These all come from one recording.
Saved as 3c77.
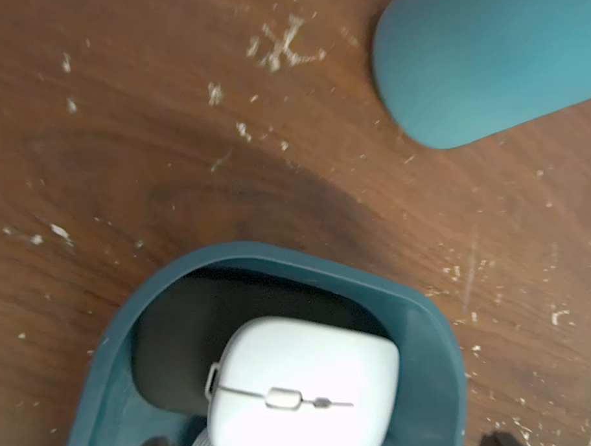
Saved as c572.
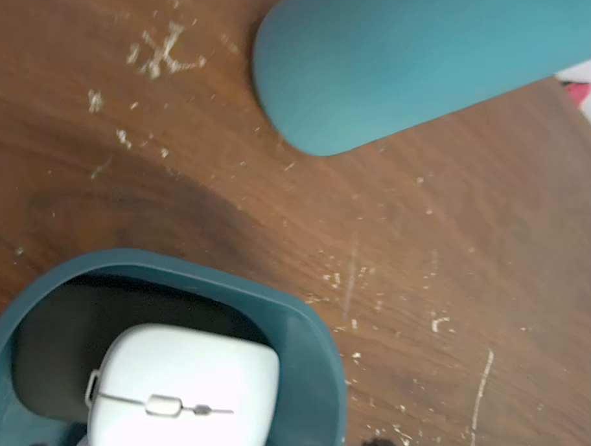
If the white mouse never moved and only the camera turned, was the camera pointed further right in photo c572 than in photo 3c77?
Yes
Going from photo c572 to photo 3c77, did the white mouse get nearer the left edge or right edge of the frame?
Right edge
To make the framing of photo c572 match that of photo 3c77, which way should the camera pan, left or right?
Left
